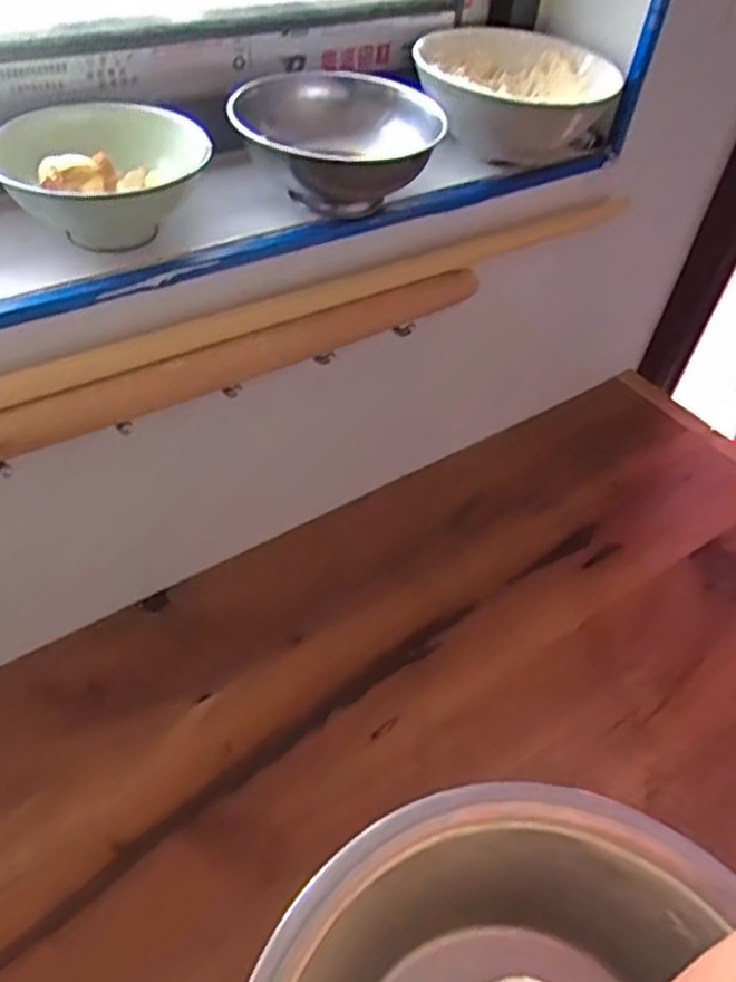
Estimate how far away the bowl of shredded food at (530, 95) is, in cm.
61.4
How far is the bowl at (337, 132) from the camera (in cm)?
53.0
